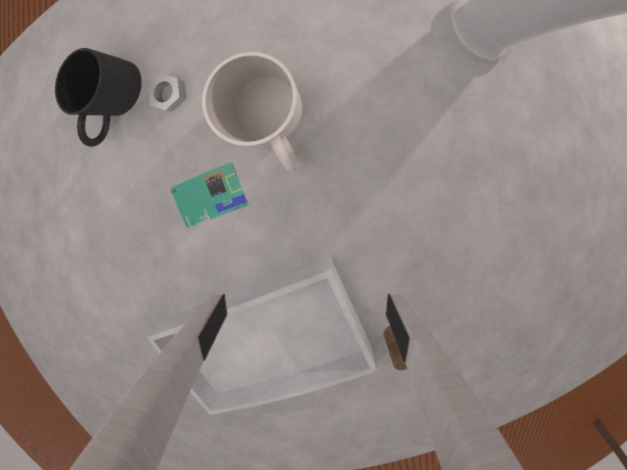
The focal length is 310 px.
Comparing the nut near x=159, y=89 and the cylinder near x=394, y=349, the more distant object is the cylinder.
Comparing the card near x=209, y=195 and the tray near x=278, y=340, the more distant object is the tray.
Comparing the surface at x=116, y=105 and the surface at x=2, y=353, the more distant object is the surface at x=2, y=353.
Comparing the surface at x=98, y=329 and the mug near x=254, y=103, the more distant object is the surface at x=98, y=329.
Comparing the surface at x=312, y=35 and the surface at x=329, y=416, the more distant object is the surface at x=329, y=416.
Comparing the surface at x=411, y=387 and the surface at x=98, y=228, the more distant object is the surface at x=411, y=387.
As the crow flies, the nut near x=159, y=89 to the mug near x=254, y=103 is 117 millimetres.
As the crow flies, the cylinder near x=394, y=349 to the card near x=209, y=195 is 291 millimetres.
